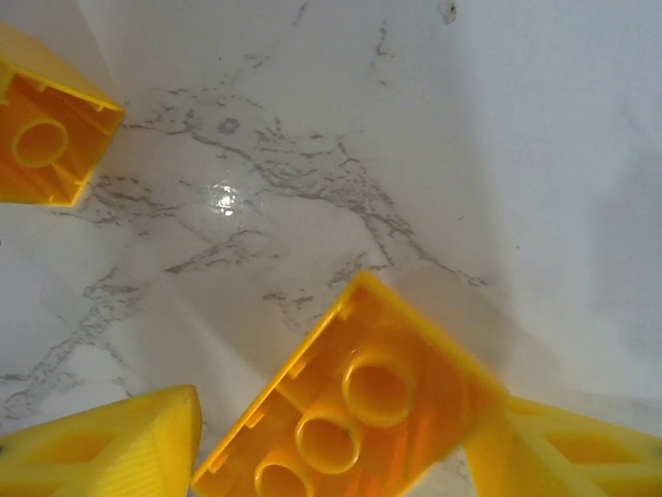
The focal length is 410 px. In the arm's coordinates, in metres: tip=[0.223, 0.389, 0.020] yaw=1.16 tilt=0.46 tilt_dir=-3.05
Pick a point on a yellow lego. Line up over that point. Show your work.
Yellow lego: pixel (58, 121)
Going straight down, the gripper lands at: (333, 409)
Error right in the picture ~ -0.065 m
Error up in the picture ~ 0.068 m
Picture right, in the arm's axes = (cos(yaw), sin(yaw)) = (cos(1.16), sin(1.16)) = (0.399, 0.917)
Picture up, in the arm's axes = (-sin(yaw), cos(yaw)) = (-0.917, 0.399)
Move = error right * picture right + error up * picture up = -0.065 * (0.399, 0.917) + 0.068 * (-0.917, 0.399) = (-0.088, -0.032) m
New position = tip + move = (0.223, 0.389) + (-0.088, -0.032) = (0.135, 0.357) m
Length of the move = sqrt((-0.088)**2 + (-0.032)**2) = 0.094 m
Lined up before moving (within 0.02 m)? 0.094 >= 0.02, so no
